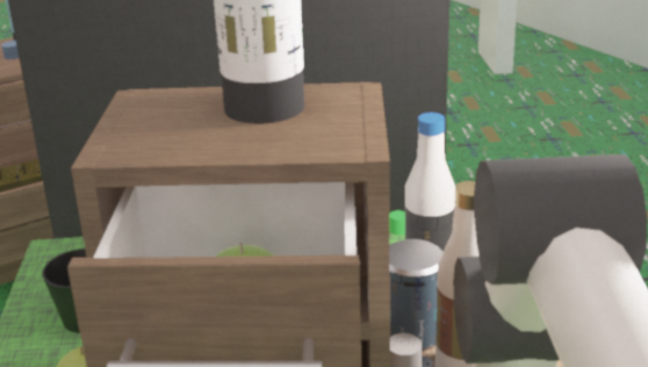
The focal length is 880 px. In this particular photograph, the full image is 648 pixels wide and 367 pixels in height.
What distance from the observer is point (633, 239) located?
0.638 m

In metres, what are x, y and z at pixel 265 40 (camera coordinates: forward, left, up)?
(0.757, 0.050, 0.124)

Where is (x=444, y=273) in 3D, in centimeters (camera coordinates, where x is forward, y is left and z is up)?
(92.6, -12.3, -9.2)

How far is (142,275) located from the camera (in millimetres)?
634

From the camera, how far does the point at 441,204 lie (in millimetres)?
1074

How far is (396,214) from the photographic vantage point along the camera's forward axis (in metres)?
1.268

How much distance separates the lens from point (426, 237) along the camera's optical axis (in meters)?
1.094

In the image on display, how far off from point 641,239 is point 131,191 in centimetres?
42.2

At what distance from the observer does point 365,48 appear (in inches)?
53.27

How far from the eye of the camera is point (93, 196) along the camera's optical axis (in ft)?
2.422

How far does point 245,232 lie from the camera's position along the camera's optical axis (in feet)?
2.689

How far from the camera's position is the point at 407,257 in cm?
101.0

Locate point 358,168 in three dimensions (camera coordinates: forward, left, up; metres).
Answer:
(0.722, -0.028, 0.012)
